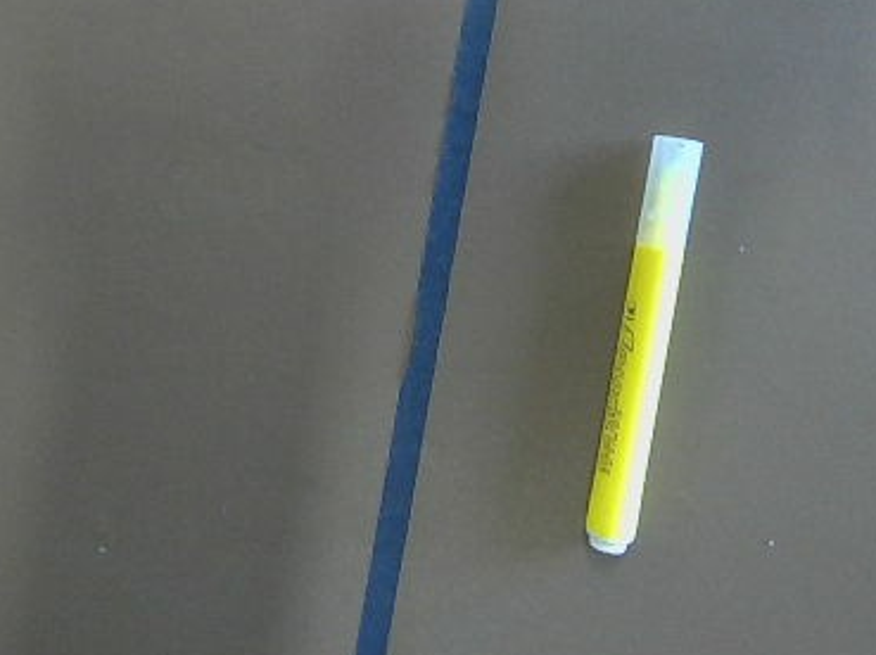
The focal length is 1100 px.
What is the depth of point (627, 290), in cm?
35.6
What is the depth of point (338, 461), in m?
0.360
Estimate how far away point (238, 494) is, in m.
0.361
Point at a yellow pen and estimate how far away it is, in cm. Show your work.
Position in the image: (675, 155)
Edges: (607, 551), (678, 139)
Apparent size = sqrt((678 - 607)**2 + (551 - 139)**2) = 418 px
Real size ~ 13.2 cm
Distance = focal length * real size / apparent size = 1100 * 13.2 / 418 = 34.7 cm
